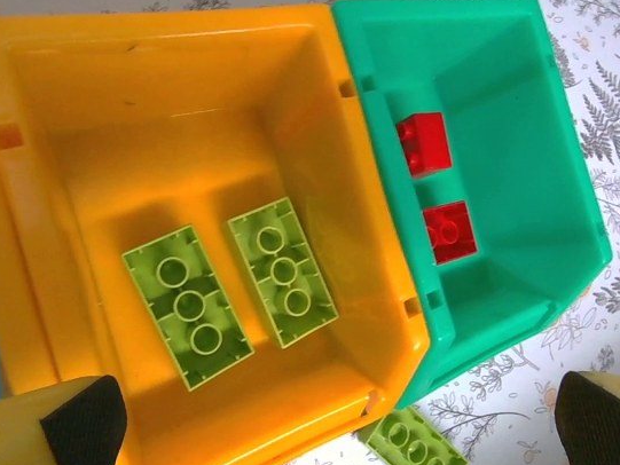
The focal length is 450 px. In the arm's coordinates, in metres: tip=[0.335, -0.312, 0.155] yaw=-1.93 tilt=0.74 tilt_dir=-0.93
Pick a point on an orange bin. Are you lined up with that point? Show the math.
Orange bin: at (29, 186)
Going straight down, the gripper lands at: (224, 348)
Error right in the picture ≈ -0.068 m
Error up in the picture ≈ 0.053 m
Picture right, in the arm's axes = (cos(yaw), sin(yaw)) = (cos(-1.93), sin(-1.93)) = (-0.352, -0.936)
Picture up, in the arm's axes = (-sin(yaw), cos(yaw)) = (0.936, -0.352)
Move = error right × picture right + error up × picture up = -0.068 × (-0.352, -0.936) + 0.053 × (0.936, -0.352) = (0.074, 0.045) m
New position = tip + move = (0.335, -0.312) + (0.074, 0.045) = (0.409, -0.267) m
Length of the move = √(0.074² + 0.045²) = 0.087 m
Lined up (within 0.02 m)? 0.087 ≥ 0.02, so no
